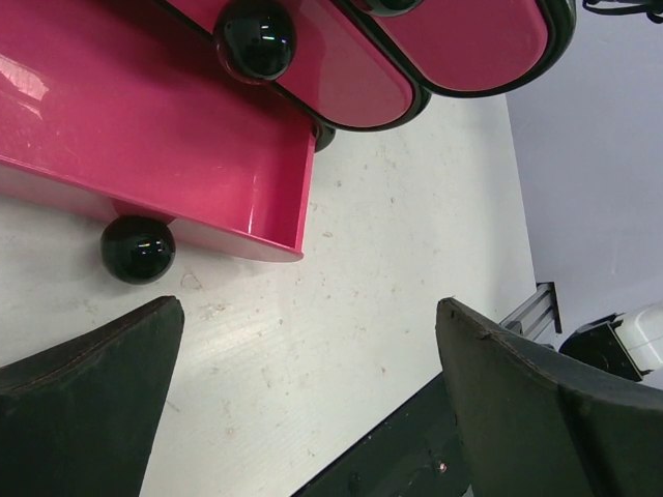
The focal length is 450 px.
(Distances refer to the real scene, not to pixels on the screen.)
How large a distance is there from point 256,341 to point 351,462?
131mm

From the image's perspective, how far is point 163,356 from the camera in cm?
13.0

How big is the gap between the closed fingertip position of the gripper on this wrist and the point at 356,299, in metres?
0.21

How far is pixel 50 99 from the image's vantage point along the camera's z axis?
0.19 meters

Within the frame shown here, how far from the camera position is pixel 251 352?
0.873ft

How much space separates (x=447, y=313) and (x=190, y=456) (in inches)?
6.54

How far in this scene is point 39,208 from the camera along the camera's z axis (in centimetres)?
18.6

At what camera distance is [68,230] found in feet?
0.64

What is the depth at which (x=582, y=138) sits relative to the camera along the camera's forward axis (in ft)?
2.38

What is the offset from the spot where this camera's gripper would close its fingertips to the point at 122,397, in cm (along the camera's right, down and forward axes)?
(-4.1, 1.6, -4.5)

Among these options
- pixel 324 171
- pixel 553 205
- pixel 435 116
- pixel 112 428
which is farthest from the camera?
pixel 553 205

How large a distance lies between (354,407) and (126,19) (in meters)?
0.28

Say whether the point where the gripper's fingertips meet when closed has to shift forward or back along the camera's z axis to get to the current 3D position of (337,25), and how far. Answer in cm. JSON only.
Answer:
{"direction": "forward", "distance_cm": 2.3}

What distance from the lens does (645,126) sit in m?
0.67

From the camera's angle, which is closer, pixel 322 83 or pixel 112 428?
pixel 112 428

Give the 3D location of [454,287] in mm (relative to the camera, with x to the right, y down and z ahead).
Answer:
(134, 43, 494)

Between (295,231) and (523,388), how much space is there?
17.6 centimetres

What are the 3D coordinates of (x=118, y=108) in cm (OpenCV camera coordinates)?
(-10.0, -6.6, 20.8)

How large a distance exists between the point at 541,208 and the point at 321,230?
0.59m

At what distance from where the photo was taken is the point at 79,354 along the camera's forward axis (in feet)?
0.30

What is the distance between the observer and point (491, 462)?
100 mm

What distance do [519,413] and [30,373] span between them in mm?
92

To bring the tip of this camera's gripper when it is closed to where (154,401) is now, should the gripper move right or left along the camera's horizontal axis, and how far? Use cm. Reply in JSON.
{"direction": "left", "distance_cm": 4.2}

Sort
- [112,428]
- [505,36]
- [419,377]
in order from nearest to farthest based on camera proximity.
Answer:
[112,428], [505,36], [419,377]

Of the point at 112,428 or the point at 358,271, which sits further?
the point at 358,271

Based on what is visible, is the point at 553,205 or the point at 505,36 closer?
the point at 505,36

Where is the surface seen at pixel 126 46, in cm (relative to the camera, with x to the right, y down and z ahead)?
(-9.7, -9.6, 21.1)
